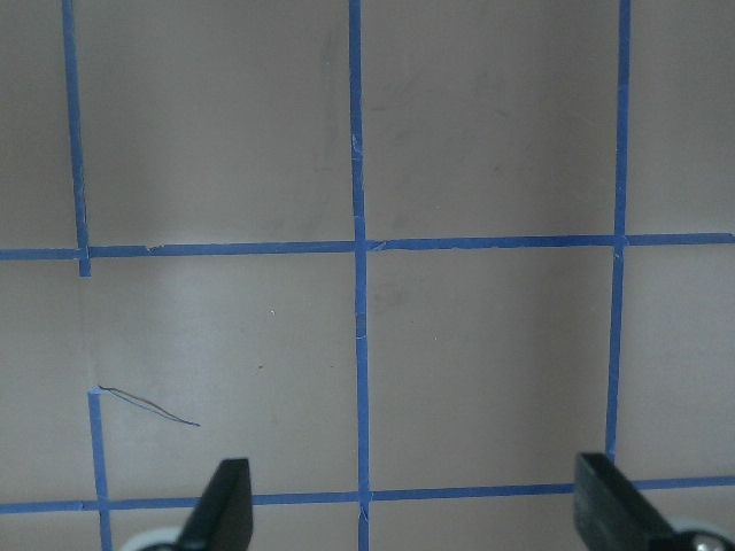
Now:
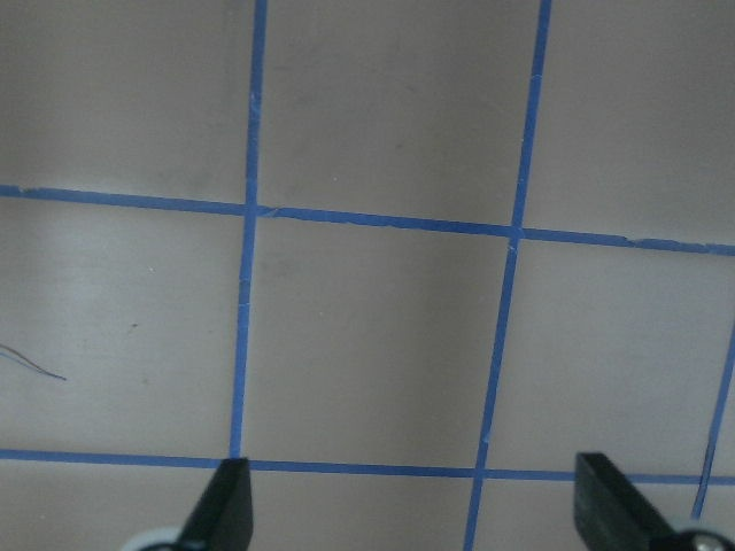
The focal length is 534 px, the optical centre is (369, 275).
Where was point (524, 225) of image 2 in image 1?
[627, 232]
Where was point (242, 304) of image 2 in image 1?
[359, 337]
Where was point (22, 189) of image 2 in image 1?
[149, 248]
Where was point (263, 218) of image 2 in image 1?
[373, 252]
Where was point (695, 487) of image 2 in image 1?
out of view
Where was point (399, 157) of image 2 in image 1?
[497, 180]
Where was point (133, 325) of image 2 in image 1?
[258, 367]
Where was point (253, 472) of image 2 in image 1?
[382, 503]
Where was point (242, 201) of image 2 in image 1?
[352, 238]
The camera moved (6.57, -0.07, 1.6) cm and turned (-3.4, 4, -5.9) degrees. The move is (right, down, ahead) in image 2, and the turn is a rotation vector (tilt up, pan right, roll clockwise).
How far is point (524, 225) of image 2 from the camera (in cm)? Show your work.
Match in image 1: (627, 232)
Lens distortion: small
Corrected for the turn = (627, 232) rotated by (3.4, -4, 5.9) degrees = (588, 226)
Shift in x = 588 - 524 = 64 px
Pixels from centre = 588 - 369 = 219 px
Depth = (focal length * move right - pixels from centre * move ahead) / shift = (534 * 6.57 - 219 * 1.6) / 64 = (3508.38 - 350.4) / 64 = 3157.98 / 64 = 49.3 cm
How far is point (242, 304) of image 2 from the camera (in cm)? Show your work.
Match in image 1: (359, 337)
Lens distortion: small
Corrected for the turn = (359, 337) rotated by (3.4, -4, 5.9) degrees = (317, 302)
Shift in x = 317 - 242 = 75 px
Pixels from centre = 317 - 369 = -52 px
Depth = (focal length * move right - pixels from centre * move ahead) / shift = (534 * 6.57 - (-52) * 1.6) / 75 = (3508.38 - (-83.2)) / 75 = 3591.58 / 75 = 47.9 cm
